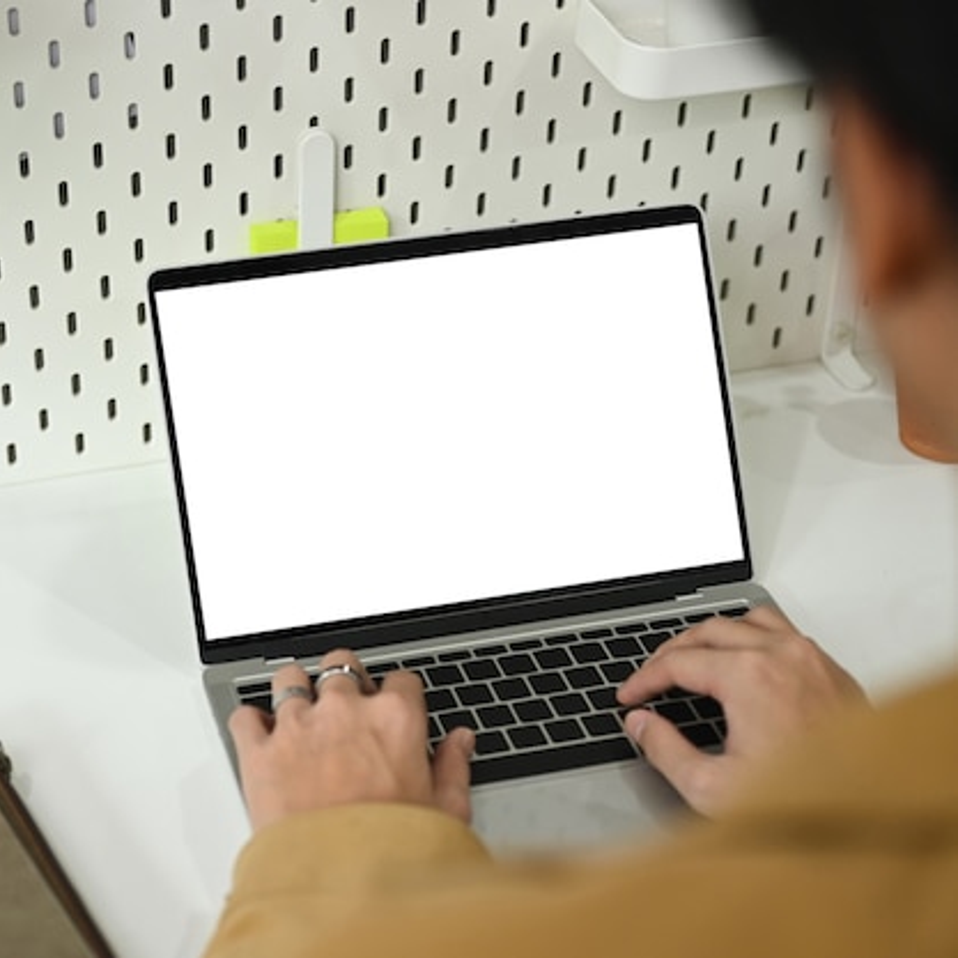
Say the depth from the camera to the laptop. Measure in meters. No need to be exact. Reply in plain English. Roughly 1.4 m.
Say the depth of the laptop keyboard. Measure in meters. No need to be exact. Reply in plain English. Roughly 1.3 m.
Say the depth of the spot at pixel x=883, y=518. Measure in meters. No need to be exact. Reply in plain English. Roughly 1.4 m.
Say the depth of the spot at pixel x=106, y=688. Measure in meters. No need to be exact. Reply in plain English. Roughly 1.3 m.
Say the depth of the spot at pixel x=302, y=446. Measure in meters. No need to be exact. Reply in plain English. Roughly 1.3 m.
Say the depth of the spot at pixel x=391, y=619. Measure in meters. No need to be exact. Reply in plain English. Roughly 1.4 m.
